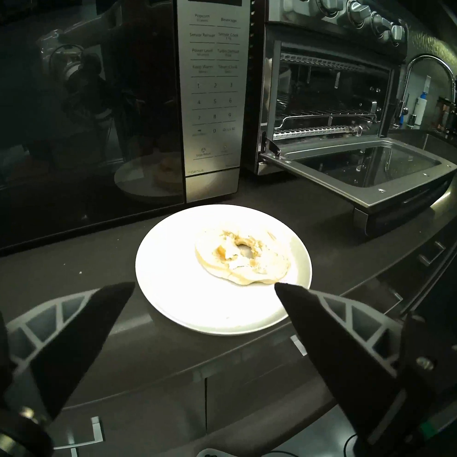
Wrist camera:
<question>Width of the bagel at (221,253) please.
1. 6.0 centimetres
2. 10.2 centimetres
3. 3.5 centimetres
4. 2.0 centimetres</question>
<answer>2. 10.2 centimetres</answer>
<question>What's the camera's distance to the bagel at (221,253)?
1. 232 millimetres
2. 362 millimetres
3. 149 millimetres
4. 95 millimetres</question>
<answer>1. 232 millimetres</answer>
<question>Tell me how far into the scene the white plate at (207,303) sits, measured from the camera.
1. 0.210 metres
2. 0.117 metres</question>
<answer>1. 0.210 metres</answer>
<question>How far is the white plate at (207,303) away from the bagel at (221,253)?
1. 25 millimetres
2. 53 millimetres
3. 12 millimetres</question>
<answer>2. 53 millimetres</answer>
